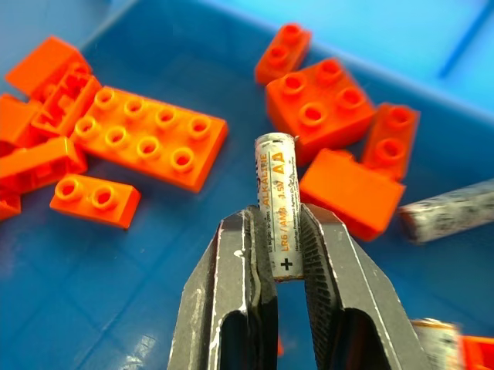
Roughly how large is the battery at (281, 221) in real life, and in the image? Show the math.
Physical size ≈ 4.5 cm
Opposite edges: (272, 132), (288, 279)
Size in the image = sqrt((288 - 272)^2 + (279 - 132)^2) = 148 px
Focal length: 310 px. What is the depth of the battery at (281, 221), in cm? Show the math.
Distance from the camera = focal length * physical size / size in the image = 310 * 4.5 / 148 = 9.4 cm
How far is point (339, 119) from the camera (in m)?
0.11
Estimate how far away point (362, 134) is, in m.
0.12
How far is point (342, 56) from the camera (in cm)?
14.3
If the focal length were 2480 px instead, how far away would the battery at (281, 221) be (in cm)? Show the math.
Distance from the camera = focal length * physical size / size in the image = 2480 * 4.5 / 148 = 75.4 cm
